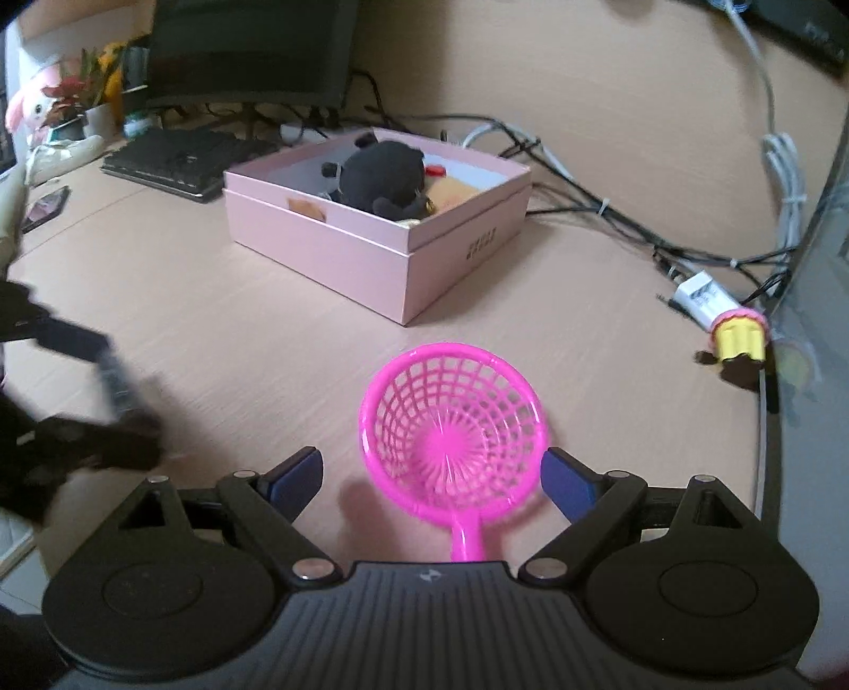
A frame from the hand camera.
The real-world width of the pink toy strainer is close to 87 millimetres.
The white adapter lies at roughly 308 millimetres from the camera.
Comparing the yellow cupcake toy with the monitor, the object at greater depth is the monitor.
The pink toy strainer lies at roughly 197 millimetres from the camera.
